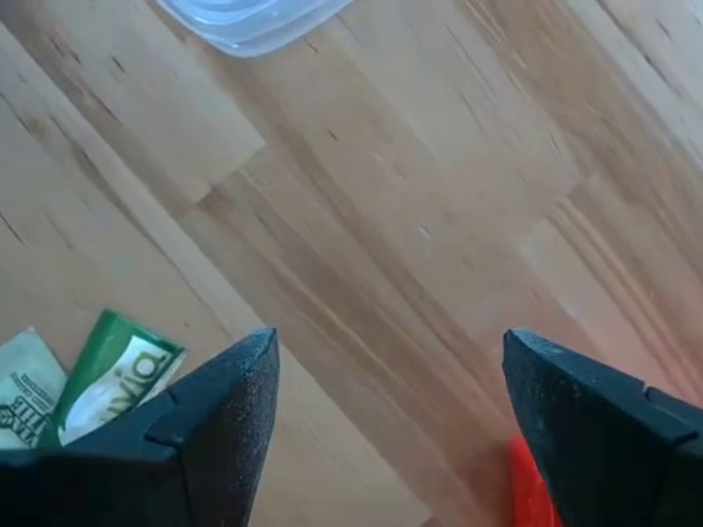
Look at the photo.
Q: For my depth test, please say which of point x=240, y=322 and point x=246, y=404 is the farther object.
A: point x=240, y=322
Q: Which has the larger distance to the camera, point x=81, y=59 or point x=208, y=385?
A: point x=81, y=59
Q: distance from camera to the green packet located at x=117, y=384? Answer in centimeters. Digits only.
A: 16.8
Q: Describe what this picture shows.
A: A dark two-fingered gripper is above a wooden surface, with two small packets at the left, part of a clear plastic container at the top and something red at the lower right.
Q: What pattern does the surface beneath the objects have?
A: It has a wood grain pattern of joined light and darker brown strips running diagonally.
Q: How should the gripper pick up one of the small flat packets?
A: Pinch it gently by its edges so that it doesn't tear or burst.
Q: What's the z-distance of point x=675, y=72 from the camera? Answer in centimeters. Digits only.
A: 18.6
